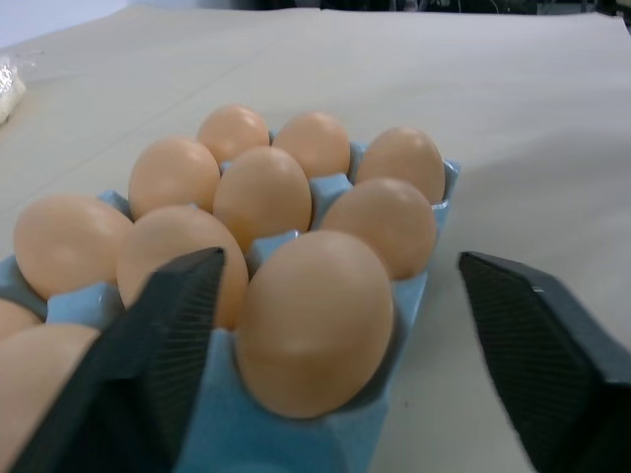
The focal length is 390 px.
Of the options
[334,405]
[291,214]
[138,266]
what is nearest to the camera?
[334,405]

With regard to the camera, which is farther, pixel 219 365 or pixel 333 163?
pixel 333 163

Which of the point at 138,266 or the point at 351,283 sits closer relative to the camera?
the point at 351,283

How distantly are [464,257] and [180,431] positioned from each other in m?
0.077

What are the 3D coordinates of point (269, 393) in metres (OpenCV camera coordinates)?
(-0.011, 0.037, 0.091)

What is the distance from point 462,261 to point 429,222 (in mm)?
40

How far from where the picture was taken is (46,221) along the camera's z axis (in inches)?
5.64

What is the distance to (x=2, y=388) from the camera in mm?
97

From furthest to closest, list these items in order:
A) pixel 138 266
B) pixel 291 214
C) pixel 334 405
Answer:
pixel 291 214 > pixel 138 266 > pixel 334 405

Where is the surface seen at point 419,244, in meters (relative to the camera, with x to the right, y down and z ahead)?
(0.037, 0.002, 0.137)

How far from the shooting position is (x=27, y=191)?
27.7 centimetres

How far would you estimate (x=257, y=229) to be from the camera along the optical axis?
0.517 feet

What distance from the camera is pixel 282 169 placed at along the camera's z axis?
0.536ft

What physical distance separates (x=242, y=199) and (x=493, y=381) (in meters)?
0.111

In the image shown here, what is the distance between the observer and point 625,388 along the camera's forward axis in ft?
0.182

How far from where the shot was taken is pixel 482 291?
0.092 metres

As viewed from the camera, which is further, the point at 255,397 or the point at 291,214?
the point at 291,214

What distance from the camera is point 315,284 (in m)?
0.095

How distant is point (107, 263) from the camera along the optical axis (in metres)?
0.145

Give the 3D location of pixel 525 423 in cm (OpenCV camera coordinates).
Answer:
(4.0, 3.5, 7.3)

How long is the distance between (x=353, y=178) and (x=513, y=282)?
131mm

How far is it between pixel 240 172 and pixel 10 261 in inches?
3.79

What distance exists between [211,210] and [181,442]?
0.418ft
